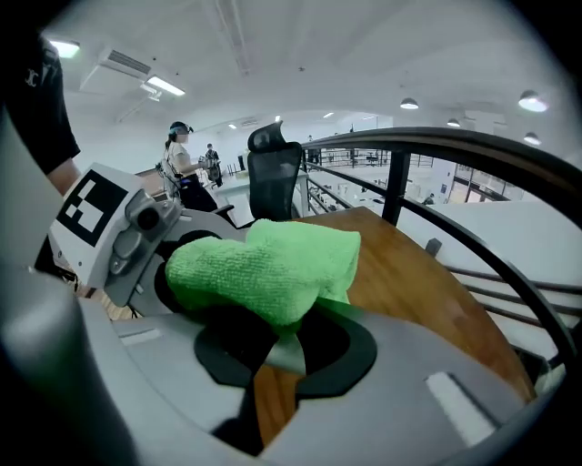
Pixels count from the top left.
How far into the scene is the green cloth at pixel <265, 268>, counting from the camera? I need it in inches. 3
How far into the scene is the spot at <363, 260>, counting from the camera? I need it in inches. 11
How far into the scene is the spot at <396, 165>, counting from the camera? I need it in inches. 14
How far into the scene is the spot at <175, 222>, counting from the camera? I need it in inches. 4
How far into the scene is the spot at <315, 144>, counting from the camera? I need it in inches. 41
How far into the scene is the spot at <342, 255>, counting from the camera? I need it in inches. 3
